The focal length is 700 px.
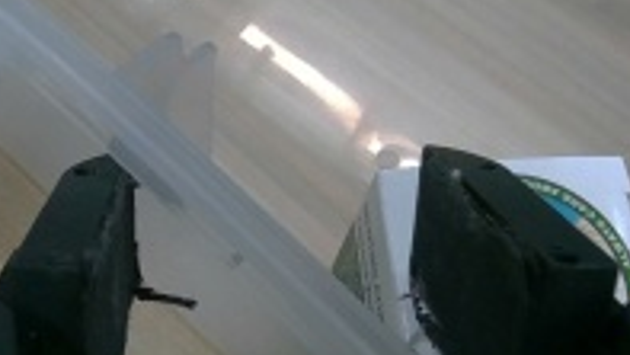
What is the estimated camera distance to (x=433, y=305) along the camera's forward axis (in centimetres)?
9.4

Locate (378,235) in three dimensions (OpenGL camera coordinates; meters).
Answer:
(0.009, -0.009, -0.109)

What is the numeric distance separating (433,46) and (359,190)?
55 millimetres

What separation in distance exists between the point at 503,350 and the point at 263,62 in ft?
0.477

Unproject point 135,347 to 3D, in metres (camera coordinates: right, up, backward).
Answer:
(-0.045, -0.043, -0.172)

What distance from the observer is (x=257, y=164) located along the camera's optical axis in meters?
0.196

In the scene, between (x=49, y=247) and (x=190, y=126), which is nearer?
(x=49, y=247)

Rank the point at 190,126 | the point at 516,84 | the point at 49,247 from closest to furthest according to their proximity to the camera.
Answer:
the point at 49,247
the point at 190,126
the point at 516,84

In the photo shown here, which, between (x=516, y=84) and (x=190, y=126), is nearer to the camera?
(x=190, y=126)

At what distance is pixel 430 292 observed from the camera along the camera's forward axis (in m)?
0.096

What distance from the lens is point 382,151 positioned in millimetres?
202

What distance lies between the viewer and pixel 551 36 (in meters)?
0.226

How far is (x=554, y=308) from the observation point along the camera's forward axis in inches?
2.95

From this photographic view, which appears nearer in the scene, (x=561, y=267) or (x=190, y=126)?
(x=561, y=267)

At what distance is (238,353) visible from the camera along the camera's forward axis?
0.569 feet

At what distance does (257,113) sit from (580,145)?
93mm

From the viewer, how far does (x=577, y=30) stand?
228 mm

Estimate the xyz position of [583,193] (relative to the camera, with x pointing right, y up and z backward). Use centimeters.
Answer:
(4.0, -0.2, -11.2)

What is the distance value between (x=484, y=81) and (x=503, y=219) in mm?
141

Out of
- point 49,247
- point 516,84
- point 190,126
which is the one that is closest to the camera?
point 49,247

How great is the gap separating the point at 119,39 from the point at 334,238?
0.089 m

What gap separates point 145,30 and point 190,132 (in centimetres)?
3.9

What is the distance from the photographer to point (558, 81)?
219mm
